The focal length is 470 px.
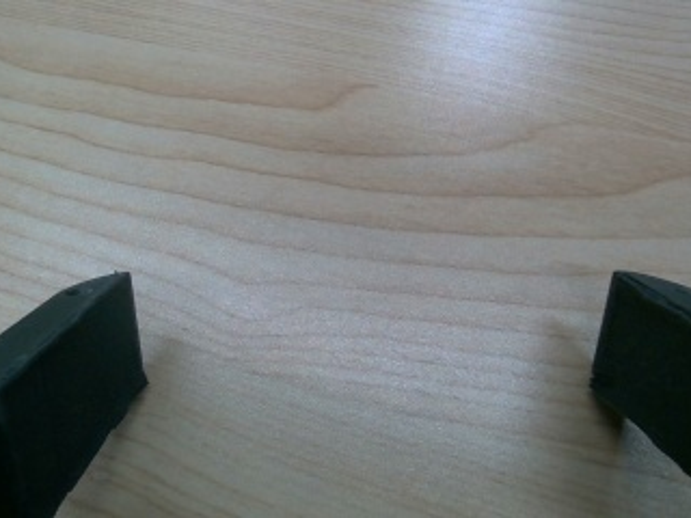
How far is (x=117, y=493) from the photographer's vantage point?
0.290 ft

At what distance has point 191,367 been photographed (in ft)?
0.340

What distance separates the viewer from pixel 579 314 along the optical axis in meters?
0.112

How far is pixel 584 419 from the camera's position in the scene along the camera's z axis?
102mm

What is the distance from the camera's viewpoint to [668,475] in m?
0.087
